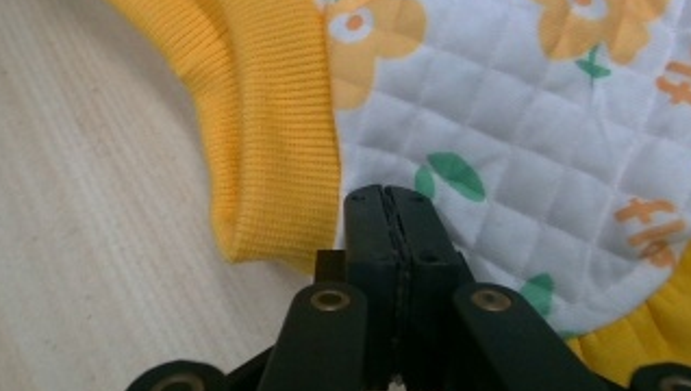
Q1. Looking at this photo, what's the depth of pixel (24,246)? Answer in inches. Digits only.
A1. 4.9

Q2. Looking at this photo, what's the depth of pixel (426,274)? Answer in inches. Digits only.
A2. 2.9

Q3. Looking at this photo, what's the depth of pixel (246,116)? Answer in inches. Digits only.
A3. 3.8

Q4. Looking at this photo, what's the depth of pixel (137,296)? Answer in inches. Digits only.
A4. 4.7

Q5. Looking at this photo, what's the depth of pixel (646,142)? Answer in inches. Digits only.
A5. 3.6

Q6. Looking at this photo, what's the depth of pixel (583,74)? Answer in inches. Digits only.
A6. 3.7

